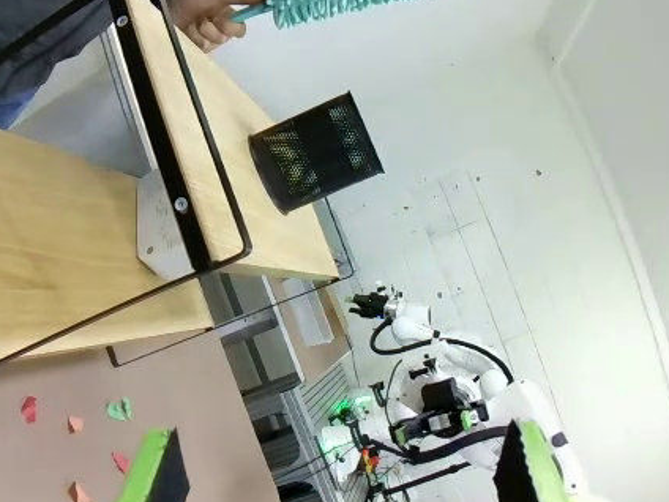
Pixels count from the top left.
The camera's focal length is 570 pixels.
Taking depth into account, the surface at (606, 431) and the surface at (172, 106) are 152.3 in apart.
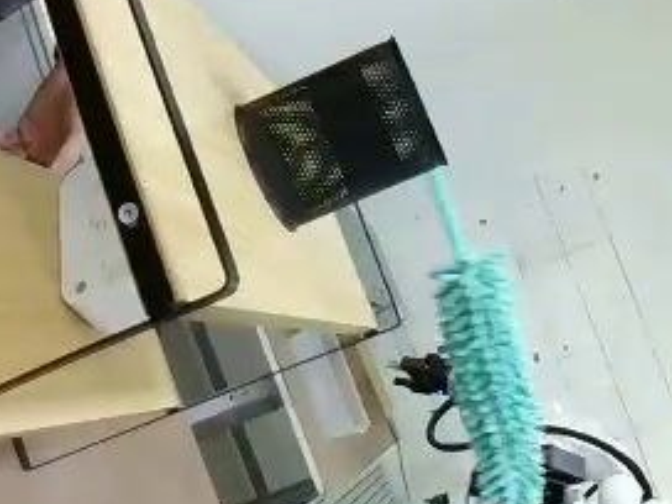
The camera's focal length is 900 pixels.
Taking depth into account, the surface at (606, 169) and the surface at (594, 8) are 27.0 in apart.
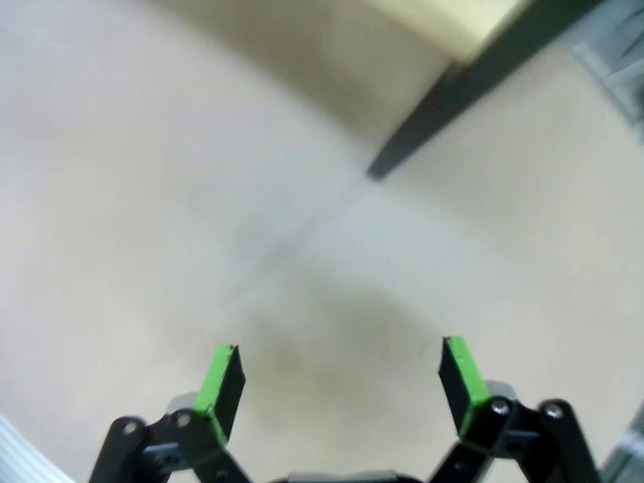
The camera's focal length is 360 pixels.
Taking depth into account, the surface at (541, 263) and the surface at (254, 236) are 8.7 in apart.
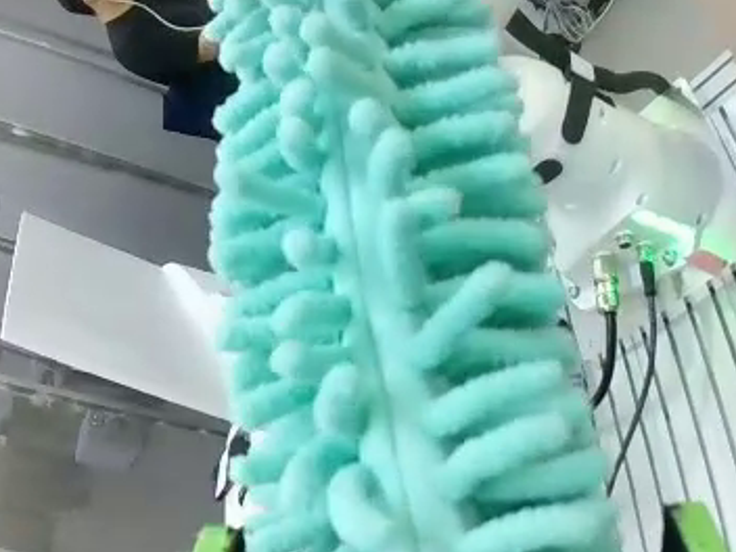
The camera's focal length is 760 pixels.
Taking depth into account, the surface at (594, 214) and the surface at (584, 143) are 3.1 in apart.
